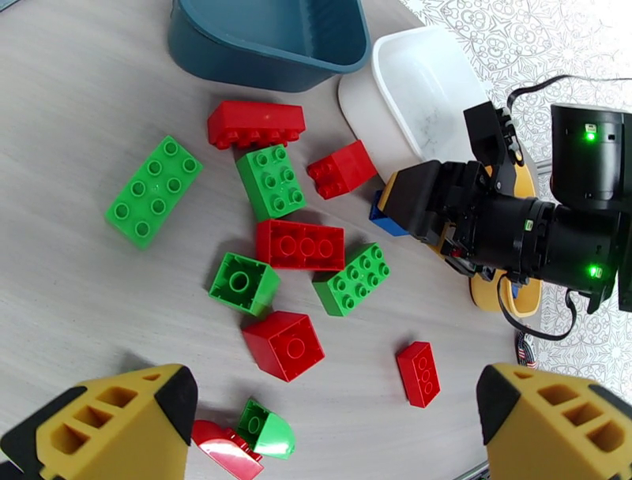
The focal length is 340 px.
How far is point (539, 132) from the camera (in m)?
0.710
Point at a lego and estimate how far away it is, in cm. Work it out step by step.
Pixel: (301, 242)
Edge pixels: (299, 269), (302, 223)
Apparent size = √((302 − 299)² + (269 − 223)²) = 46 px
True size ≈ 3.3 cm
Depth = focal length × true size / apparent size = 340 × 3.3 / 46 = 24.4 cm
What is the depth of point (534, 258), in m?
0.187
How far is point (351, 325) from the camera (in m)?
0.276
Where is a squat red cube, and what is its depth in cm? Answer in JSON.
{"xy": [283, 345], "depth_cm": 19.1}
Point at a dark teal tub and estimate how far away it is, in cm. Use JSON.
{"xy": [261, 54], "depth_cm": 17.4}
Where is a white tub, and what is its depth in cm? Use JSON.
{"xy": [426, 87], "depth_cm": 41.5}
